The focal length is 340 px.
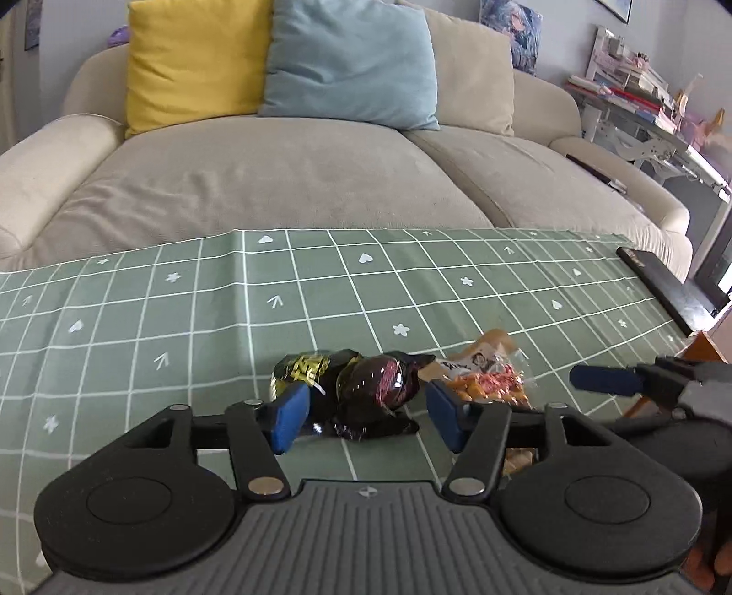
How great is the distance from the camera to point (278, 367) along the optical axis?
19.8 centimetres

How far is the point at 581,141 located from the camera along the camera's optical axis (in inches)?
42.85

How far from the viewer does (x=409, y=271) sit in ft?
1.10

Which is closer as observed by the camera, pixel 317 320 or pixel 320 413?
pixel 320 413

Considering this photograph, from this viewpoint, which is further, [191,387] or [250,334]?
[250,334]

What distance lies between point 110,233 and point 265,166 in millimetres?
246

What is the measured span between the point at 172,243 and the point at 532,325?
1.257 feet

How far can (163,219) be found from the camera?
13.99 inches

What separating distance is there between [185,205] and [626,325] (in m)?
0.57

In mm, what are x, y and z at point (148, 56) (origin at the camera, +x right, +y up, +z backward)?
(-540, 614, -535)

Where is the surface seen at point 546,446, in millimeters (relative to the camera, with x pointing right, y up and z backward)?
(44, -35, -72)

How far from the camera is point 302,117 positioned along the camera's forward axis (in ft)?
2.27

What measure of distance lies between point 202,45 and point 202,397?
33.09 inches

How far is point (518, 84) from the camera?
3.252ft

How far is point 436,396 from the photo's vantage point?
124mm

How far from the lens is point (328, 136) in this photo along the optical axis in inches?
23.18

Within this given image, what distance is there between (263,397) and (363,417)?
69 mm

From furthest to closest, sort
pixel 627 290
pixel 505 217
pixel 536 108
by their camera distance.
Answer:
pixel 536 108, pixel 505 217, pixel 627 290

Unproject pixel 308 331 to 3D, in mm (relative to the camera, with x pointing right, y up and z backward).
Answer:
(-46, -19, -260)

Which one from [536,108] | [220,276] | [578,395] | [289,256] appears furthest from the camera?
[536,108]

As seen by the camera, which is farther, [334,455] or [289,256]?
[289,256]

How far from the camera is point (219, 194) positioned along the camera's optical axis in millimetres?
401
